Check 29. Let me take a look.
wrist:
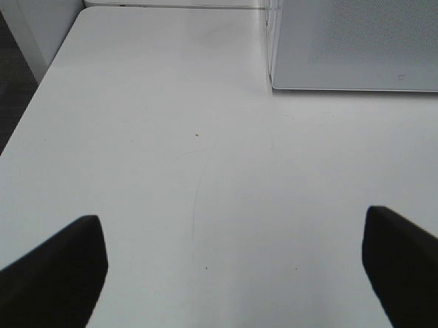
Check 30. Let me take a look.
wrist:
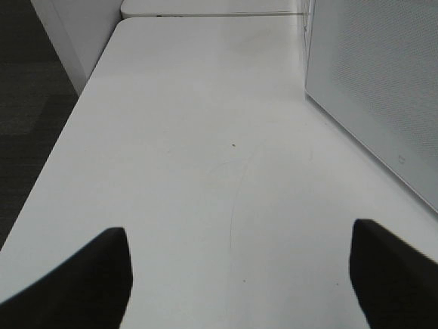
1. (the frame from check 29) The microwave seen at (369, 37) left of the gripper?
no
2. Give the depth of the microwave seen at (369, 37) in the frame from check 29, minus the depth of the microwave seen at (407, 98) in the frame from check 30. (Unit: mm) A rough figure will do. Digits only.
88
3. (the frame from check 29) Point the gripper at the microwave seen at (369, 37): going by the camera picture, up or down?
up
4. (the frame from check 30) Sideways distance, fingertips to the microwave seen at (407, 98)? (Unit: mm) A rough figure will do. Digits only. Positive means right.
171
